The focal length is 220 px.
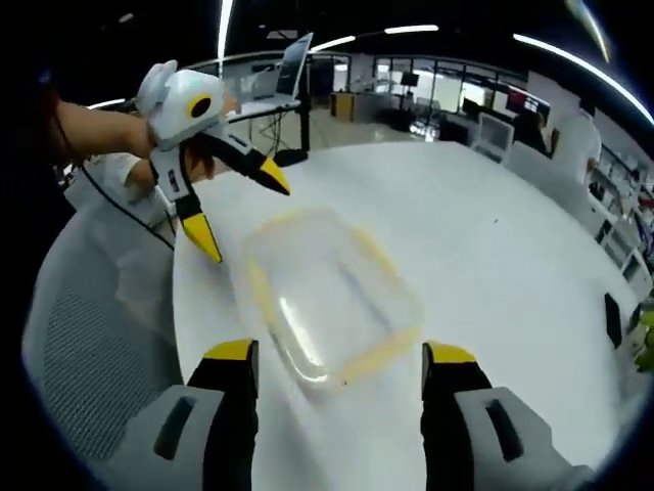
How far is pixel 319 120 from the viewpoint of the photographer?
4347mm

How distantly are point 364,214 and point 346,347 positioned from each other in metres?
0.228

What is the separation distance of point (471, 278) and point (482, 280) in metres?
0.020

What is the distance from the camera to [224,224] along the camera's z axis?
339mm

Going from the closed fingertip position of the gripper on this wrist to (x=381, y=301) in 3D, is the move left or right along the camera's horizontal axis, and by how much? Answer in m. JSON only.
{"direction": "right", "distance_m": 0.041}

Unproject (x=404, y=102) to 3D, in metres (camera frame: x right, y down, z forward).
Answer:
(1.609, -3.428, 4.072)

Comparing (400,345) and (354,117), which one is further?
(354,117)

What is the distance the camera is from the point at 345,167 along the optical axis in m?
0.512

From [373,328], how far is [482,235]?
280mm

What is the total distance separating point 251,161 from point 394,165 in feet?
1.441

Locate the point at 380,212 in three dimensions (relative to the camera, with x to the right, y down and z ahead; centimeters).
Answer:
(7.8, -6.3, 36.8)

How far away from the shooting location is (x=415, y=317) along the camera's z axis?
0.222 m

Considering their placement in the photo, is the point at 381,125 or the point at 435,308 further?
the point at 381,125

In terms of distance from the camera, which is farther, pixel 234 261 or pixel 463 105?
pixel 463 105

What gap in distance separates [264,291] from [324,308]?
2.98 inches

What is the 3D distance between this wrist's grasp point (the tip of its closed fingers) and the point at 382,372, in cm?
8.7

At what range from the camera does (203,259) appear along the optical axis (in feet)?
0.916

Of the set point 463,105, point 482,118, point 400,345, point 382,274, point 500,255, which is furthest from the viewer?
point 463,105

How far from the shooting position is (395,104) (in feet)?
13.502

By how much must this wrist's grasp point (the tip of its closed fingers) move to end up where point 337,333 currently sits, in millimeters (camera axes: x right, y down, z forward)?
(-9, 32, 82)

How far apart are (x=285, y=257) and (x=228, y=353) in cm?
20.7

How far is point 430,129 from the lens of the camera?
12.605ft

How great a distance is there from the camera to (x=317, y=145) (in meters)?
2.878

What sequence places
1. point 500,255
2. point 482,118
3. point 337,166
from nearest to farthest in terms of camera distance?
point 500,255 < point 337,166 < point 482,118

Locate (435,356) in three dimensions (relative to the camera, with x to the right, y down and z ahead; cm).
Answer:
(4.6, 5.0, 8.3)

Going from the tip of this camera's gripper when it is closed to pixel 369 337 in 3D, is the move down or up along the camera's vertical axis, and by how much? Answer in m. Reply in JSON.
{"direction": "down", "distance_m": 0.035}

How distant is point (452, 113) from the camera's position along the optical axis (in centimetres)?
361.8
